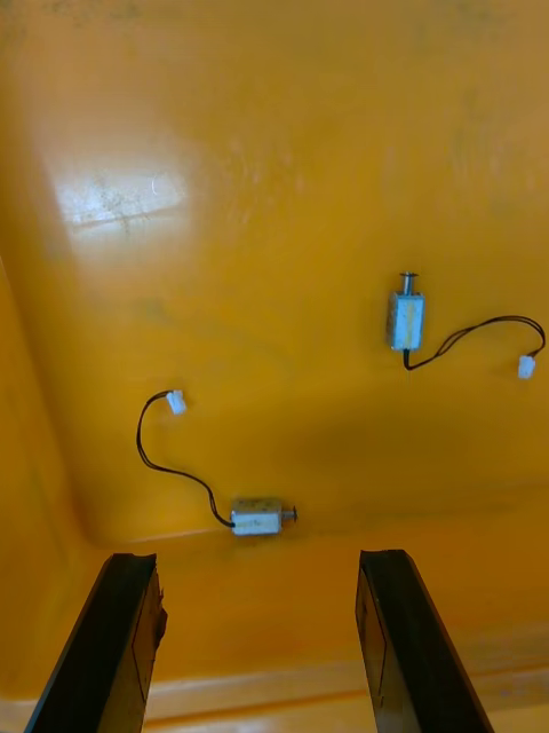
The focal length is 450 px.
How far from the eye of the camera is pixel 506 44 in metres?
0.153

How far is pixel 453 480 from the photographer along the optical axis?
193 mm

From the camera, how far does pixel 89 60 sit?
15.1 cm

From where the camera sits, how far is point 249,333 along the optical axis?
0.176 meters

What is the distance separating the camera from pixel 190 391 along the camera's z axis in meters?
0.182

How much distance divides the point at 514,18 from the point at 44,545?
9.99 inches

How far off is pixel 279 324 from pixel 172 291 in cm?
4.3

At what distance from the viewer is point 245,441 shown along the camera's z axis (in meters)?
0.187

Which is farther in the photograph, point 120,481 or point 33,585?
point 120,481

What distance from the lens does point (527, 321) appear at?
17.7 cm

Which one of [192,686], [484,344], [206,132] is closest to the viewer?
[192,686]

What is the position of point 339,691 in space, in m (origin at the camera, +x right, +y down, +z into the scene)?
(0.024, 0.106, 0.140)

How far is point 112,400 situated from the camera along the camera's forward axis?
18.2 cm

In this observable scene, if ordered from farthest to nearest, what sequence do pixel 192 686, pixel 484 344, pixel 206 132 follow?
pixel 484 344
pixel 206 132
pixel 192 686

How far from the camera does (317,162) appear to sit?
0.528 feet

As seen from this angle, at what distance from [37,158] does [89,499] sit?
0.449 ft

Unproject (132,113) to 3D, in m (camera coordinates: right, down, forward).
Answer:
(-0.046, -0.084, 0.156)

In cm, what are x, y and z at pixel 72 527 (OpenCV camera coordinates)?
(-8.1, 7.3, 19.0)

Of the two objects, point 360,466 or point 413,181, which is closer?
point 413,181

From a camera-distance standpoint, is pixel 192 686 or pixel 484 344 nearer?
pixel 192 686

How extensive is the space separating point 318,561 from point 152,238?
13.9cm

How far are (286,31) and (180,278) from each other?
3.62 inches

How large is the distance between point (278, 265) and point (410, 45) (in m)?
0.087
